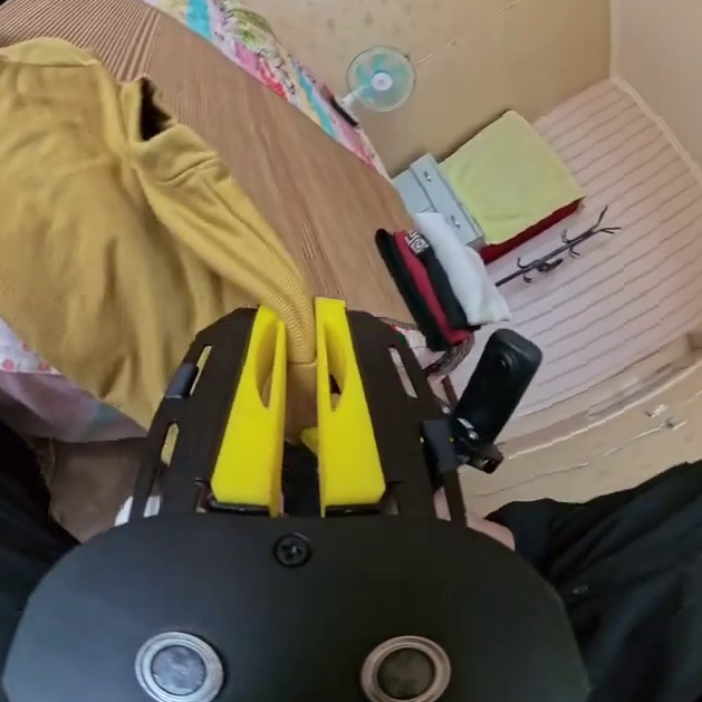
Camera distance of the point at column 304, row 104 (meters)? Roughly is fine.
0.91
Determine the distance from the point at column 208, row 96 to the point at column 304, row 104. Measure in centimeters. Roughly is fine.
65
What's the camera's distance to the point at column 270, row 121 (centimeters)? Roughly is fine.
61
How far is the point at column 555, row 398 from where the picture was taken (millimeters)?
2107
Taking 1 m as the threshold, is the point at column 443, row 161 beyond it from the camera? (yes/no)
yes
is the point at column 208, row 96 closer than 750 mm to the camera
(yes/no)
yes
